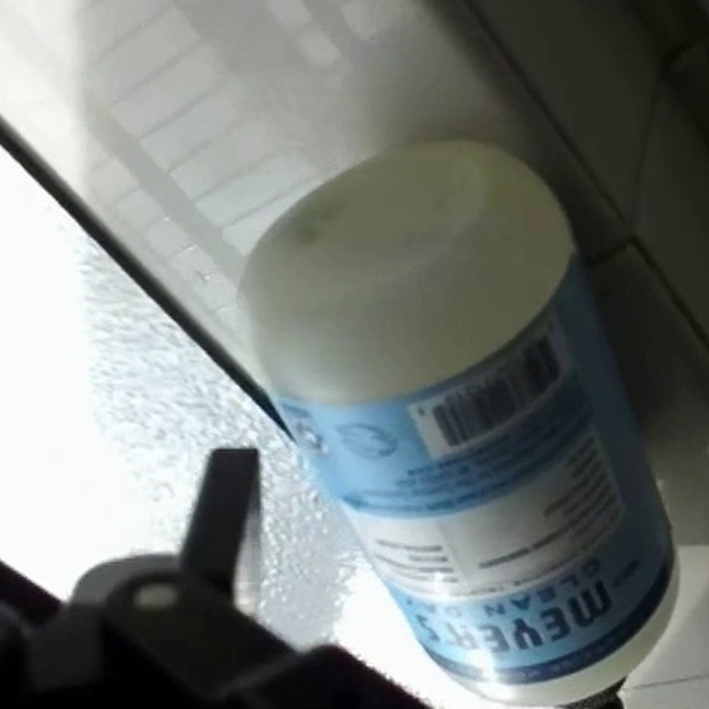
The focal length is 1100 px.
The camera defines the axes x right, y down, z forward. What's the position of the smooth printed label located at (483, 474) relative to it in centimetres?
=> [2.6, 1.9, 20.1]
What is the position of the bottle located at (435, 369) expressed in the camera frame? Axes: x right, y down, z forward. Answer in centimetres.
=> [1.6, 0.0, 18.9]
